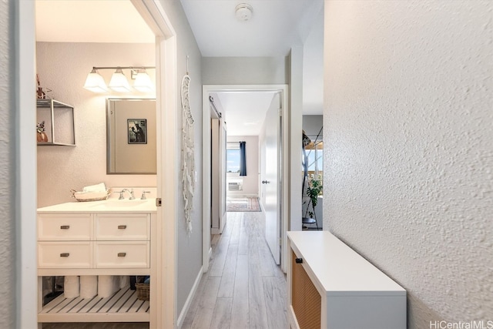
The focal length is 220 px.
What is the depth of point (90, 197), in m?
1.977
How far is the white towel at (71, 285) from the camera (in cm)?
176.6
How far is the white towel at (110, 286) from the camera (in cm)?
178.4
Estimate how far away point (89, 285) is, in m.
1.769
